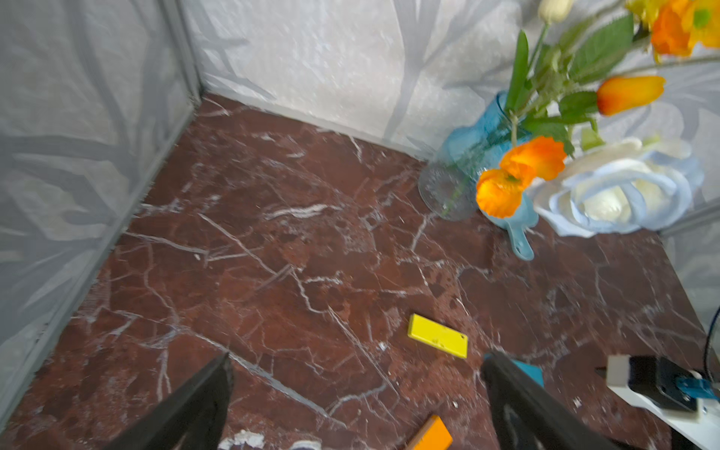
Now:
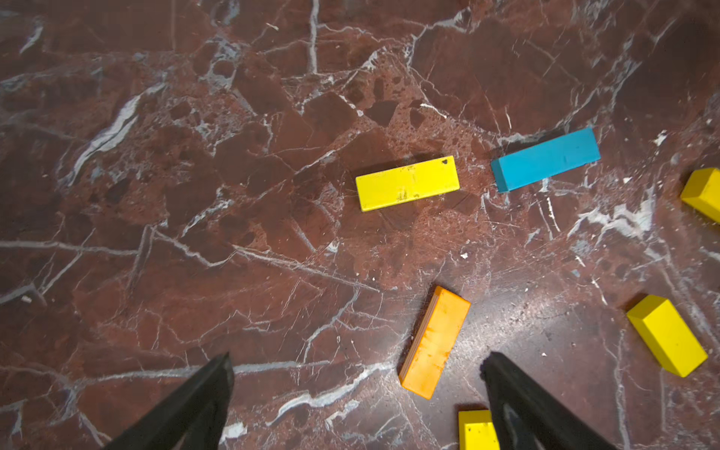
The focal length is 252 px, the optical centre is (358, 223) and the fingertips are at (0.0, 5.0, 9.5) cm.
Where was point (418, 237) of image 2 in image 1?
[432, 373]
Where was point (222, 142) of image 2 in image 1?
[352, 251]
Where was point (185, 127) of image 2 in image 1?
[339, 232]
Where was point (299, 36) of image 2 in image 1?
[411, 231]
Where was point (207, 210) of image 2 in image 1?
[326, 278]
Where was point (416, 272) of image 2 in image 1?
[424, 396]
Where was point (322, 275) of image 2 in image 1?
[369, 360]
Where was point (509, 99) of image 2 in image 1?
[501, 326]
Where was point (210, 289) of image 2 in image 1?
[301, 323]
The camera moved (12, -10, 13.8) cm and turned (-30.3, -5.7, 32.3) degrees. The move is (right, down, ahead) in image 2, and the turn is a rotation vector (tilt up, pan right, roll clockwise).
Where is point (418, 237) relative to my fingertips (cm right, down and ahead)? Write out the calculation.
In image 1: (432, 373)
Lens distortion: small, but non-square pixels can throw off triangulation
Estimated depth ≈ 23.6 cm
Right of the camera = (x - centre x) * depth / focal length = (418 - 358) * 23.6 / 252 = 5.6 cm
Down from the camera = (y - centre y) * depth / focal length = (237 - 223) * 23.6 / 252 = 1.3 cm
Offset = (right, down, depth) - fingertips = (5.6, 1.3, 23.6) - (0.0, 5.0, 9.5) = (5.6, -3.7, 14.1) cm
Is that point where the fingertips would close? no
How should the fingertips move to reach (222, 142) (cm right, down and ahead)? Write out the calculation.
In image 1: (352, 251)
Lens distortion: small
Corrected for the turn = (352, 251) rotated by (30.3, 5.7, -32.3) degrees = (354, 110)
Shift in x = 354 - 222 = 132 px
Pixels from centre = 354 - 358 = -4 px
Depth = (focal length * move right - pixels from centre * move ahead) / shift = (252 * 12 - (-4) * 13.8) / 132 = (3024 - (-55.2)) / 132 = 3079.2 / 132 = 23.3 cm
Right of the camera ≈ -12.6 cm
Down from the camera ≈ -7.0 cm
Offset = (right, down, depth) - fingertips = (-12.6, -7.0, 23.3) - (0.0, 5.0, 9.5) = (-12.6, -12.0, 13.8) cm
Is that point where the fingertips would close? no
